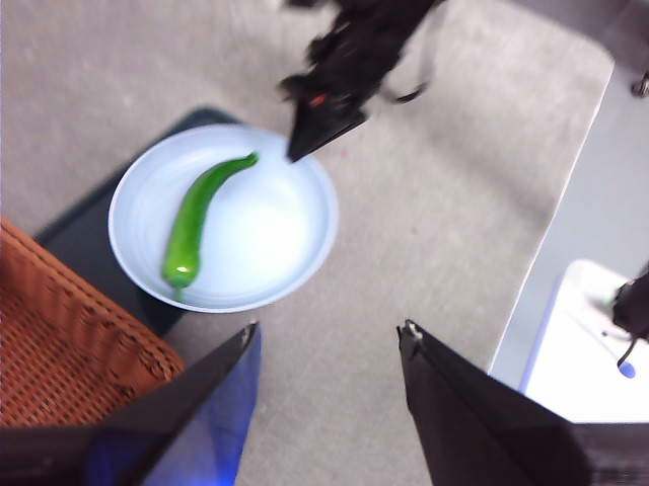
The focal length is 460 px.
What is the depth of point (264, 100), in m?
0.587
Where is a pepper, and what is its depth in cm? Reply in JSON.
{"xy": [181, 265], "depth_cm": 41.0}
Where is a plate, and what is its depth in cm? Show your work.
Location: (271, 220)
Edge pixels: (109, 218), (337, 218)
Apparent span = 337 - 109 = 228 px
Physical span ≈ 21.7 cm
Depth = focal length × physical span / apparent span = 460 × 21.7 / 228 = 43.8 cm
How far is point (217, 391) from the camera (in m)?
0.093
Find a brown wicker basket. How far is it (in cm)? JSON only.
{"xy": [77, 358], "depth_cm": 38.5}
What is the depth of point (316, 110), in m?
0.403
